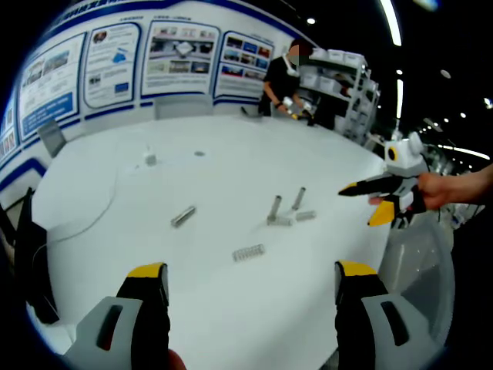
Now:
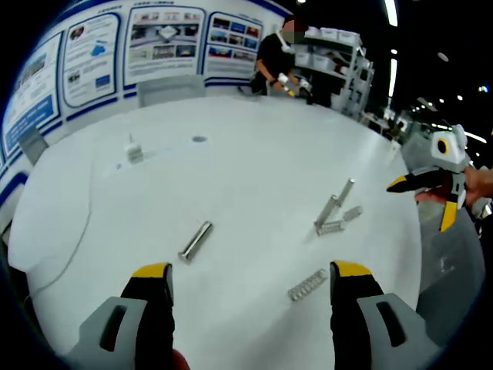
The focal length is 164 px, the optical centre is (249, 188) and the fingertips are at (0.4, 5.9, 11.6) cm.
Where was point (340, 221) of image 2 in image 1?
[291, 219]
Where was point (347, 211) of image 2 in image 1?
[300, 213]
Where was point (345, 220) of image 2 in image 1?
[296, 219]
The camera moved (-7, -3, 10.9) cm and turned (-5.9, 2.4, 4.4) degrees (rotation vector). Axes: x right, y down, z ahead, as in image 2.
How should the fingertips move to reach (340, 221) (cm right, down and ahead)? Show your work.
Match in image 1: (291, 219)
Lens distortion: too large to triangulate
Estimated depth ~ 22.8 cm
Right of the camera ~ 14.6 cm
Down from the camera ~ 5.2 cm
From the fingertips = (right, down, depth) - fingertips = (14.6, 5.2, 22.8) - (0.4, 5.9, 11.6) = (14.2, -0.7, 11.2) cm
Between the fingers? no
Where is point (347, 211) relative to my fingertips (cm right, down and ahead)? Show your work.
Match in image 1: (300, 213)
Lens distortion: too large to triangulate
Estimated depth ~ 24.6 cm
Right of the camera ~ 17.1 cm
Down from the camera ~ 4.0 cm
From the fingertips = (right, down, depth) - fingertips = (17.1, 4.0, 24.6) - (0.4, 5.9, 11.6) = (16.7, -1.9, 13.0) cm
Between the fingers? no
